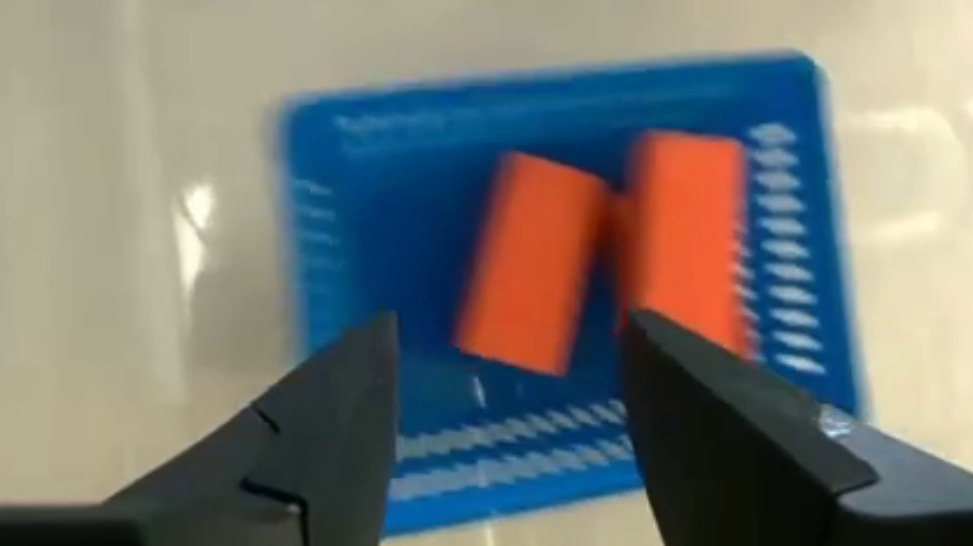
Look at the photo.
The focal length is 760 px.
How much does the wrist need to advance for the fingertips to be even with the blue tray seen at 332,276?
3.7 inches.
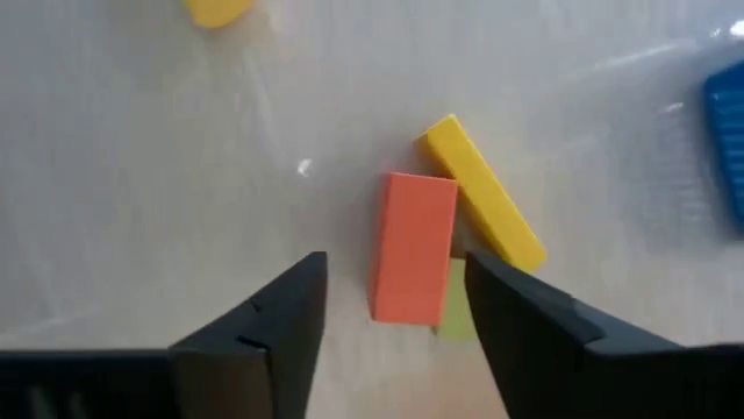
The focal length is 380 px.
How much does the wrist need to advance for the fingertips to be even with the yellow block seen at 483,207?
2.1 inches.
